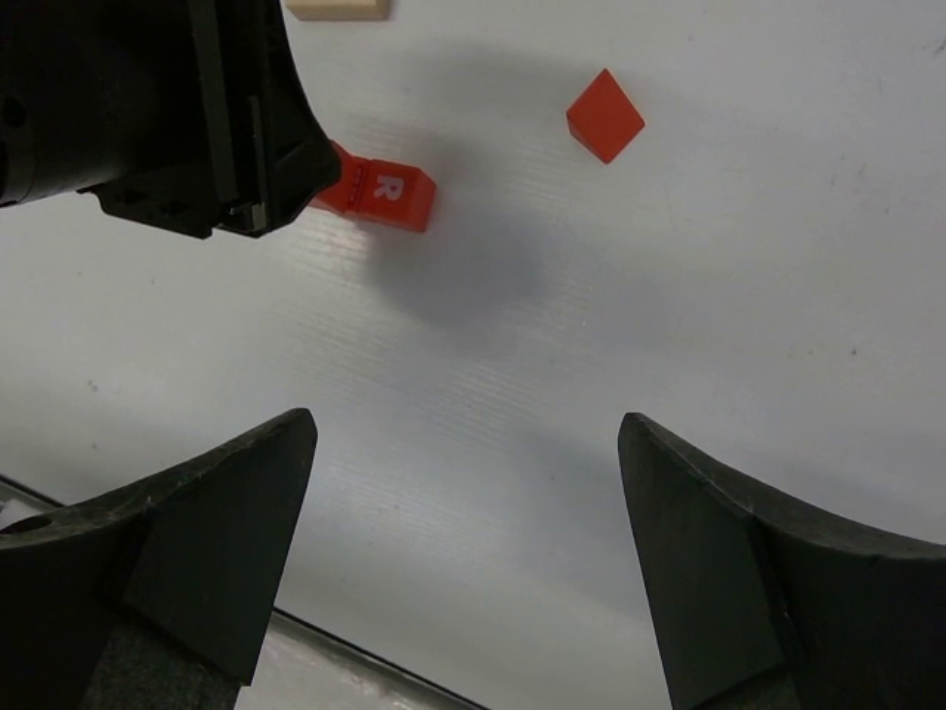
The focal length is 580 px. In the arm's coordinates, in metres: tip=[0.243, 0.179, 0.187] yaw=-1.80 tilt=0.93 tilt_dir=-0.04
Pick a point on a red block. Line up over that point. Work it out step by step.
Red block: pixel (606, 122)
Spot straight below the gripper: (556, 398)
Gap right in the image ≈ 0.028 m
Gap up in the image ≈ 0.143 m
Image right, in the arm's axes = (cos(yaw), sin(yaw)) = (cos(-1.80), sin(-1.80)) = (-0.227, -0.974)
Image up, in the arm's axes = (-sin(yaw), cos(yaw)) = (0.974, -0.227)
Move = gap right × image right + gap up × image up = 0.028 × (-0.227, -0.974) + 0.143 × (0.974, -0.227) = (0.133, -0.060) m
Target = tip + move = (0.243, 0.179) + (0.133, -0.060) = (0.376, 0.119) m
Length of the move = √(0.133² + (-0.060)²) = 0.146 m
Lined up already (within 0.02 m)? 0.146 ≥ 0.02, so no
